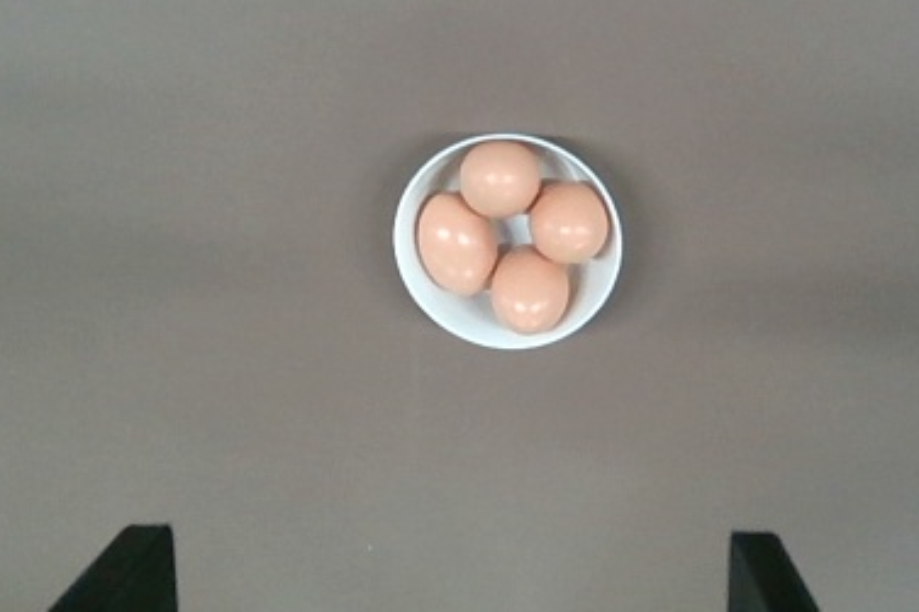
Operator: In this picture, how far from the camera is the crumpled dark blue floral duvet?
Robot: no crumpled dark blue floral duvet in this image
